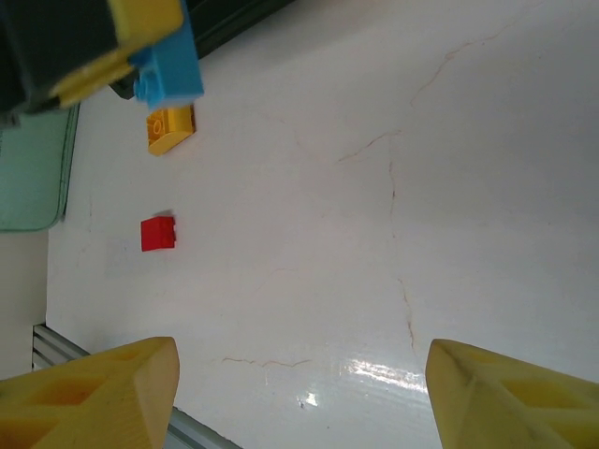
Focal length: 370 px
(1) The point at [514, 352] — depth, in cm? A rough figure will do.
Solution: 16 centimeters
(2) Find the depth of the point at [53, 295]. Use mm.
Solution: 620 millimeters
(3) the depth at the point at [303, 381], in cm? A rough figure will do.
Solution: 25 centimeters
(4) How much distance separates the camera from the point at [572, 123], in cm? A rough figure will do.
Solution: 15 centimeters
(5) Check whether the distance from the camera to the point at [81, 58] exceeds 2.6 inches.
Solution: yes
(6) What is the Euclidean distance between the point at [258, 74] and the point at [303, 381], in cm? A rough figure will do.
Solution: 23 centimeters
